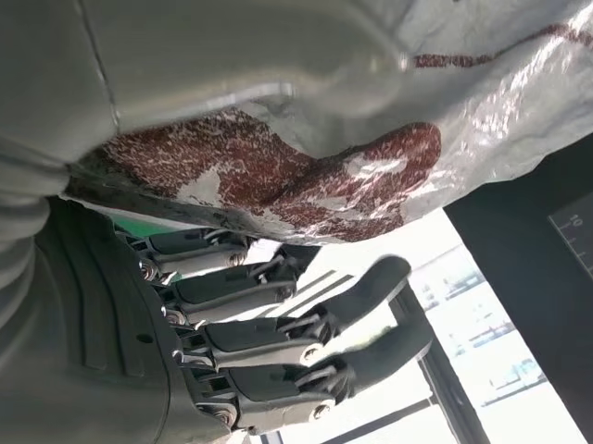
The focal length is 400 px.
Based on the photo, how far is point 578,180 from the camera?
0.190m

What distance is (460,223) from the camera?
217 millimetres

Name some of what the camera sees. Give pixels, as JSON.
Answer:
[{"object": "parcel", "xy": [341, 177]}]

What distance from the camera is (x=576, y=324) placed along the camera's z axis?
18.0 centimetres

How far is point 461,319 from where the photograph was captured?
8.121ft

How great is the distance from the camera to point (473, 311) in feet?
8.053

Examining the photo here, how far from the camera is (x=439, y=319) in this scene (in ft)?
8.366

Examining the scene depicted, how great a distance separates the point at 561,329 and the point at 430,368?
2.520m

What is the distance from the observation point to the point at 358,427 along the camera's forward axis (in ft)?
8.407

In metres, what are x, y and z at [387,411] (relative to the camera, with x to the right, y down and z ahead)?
(0.587, 1.216, 2.505)

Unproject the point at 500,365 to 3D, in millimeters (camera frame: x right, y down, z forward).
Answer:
(1212, 855, 2281)

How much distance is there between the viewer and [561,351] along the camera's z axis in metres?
0.182

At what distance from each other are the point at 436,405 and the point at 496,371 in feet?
1.349

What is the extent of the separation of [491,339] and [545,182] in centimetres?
251.0

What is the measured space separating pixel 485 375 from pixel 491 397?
0.407 ft
